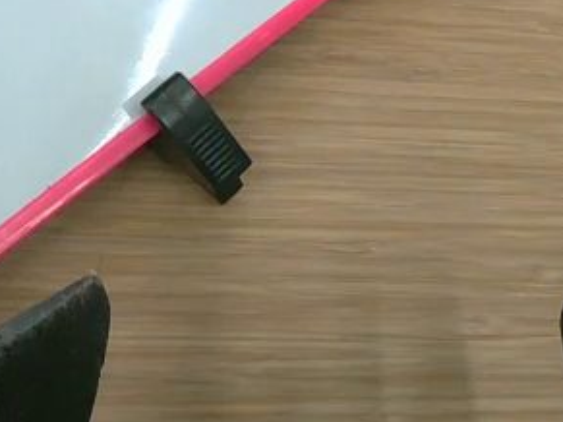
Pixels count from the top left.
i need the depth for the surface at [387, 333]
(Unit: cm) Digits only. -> 20.7
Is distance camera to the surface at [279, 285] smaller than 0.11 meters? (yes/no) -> No
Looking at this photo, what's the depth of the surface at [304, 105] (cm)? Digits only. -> 23.8
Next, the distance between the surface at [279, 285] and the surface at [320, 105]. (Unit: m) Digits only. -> 0.061
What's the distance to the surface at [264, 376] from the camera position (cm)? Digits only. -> 20.1
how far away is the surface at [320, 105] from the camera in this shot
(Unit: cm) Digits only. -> 23.8
